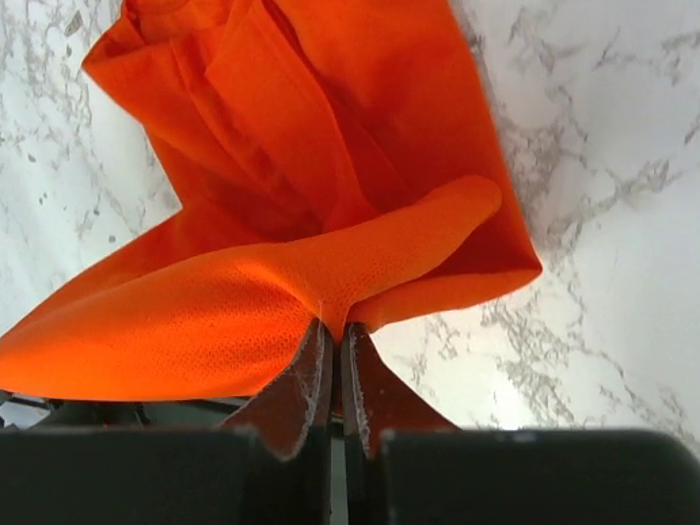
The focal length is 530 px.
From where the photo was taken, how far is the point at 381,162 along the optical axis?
0.267m

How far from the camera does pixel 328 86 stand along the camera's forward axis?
0.264 m

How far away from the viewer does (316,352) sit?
115 mm

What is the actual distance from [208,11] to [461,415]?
282 millimetres

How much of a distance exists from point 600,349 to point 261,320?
187mm

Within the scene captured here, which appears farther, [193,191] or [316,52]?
[193,191]

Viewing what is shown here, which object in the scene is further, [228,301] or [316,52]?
[316,52]

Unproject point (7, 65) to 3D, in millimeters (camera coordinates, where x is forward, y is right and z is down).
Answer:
(417, -275, -158)

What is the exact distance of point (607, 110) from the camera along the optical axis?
0.727 feet

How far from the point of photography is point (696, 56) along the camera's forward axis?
7.84 inches

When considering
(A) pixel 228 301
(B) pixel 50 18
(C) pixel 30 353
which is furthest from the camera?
(B) pixel 50 18

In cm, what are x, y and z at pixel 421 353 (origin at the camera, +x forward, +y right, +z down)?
(32.9, 4.4, 5.6)

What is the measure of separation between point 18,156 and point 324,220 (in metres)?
0.338

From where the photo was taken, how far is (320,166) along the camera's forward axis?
282mm

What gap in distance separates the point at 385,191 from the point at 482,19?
0.089 metres

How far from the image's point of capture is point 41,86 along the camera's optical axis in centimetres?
40.6

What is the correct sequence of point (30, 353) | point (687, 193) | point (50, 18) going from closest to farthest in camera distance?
point (30, 353) → point (687, 193) → point (50, 18)

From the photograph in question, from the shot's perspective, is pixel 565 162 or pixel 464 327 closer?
pixel 565 162

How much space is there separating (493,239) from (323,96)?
0.109 m

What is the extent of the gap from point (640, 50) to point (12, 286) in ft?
2.054

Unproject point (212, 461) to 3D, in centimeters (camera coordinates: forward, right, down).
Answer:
(3.3, -0.9, 1.2)

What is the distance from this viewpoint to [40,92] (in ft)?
1.350

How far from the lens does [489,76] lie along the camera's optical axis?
0.240m
